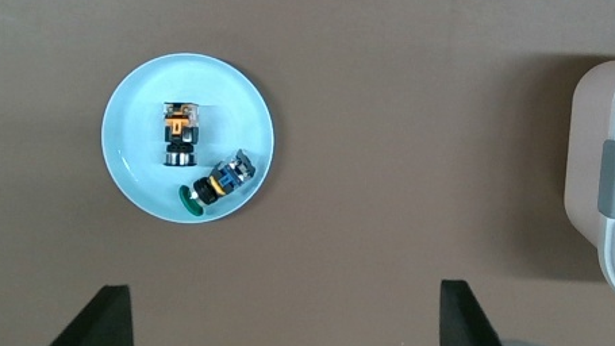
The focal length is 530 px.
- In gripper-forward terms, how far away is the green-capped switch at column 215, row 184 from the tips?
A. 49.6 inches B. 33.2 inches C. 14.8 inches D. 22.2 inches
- C
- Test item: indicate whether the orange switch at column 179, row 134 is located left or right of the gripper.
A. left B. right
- A
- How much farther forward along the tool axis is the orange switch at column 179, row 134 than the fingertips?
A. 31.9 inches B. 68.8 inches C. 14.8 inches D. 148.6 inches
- C
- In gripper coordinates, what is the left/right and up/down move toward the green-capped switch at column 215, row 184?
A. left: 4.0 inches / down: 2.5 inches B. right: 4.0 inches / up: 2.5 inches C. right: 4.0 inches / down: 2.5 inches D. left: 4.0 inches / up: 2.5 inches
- A
